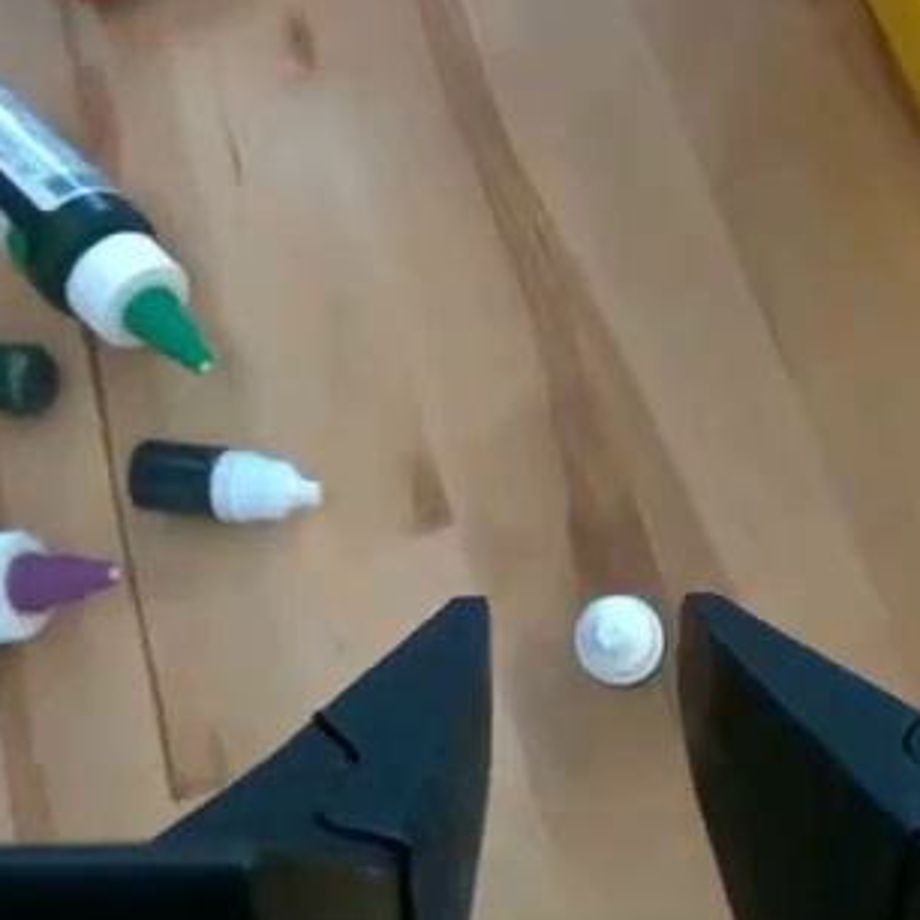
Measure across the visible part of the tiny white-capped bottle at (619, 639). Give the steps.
Physical size ~ 2.0 cm
Edge pixels: (619, 596), (619, 686)
Size in the image = 686 - 596 = 90 px
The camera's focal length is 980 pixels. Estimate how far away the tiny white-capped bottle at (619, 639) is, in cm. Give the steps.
Distance from the camera = focal length * physical size / size in the image = 980 * 2.0 / 90 = 21.8 cm
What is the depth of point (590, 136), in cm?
25.9
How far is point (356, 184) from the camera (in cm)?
27.0
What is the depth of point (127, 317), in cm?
24.7
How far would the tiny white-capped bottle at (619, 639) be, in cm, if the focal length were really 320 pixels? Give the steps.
Distance from the camera = focal length * physical size / size in the image = 320 * 2.0 / 90 = 7.1 cm
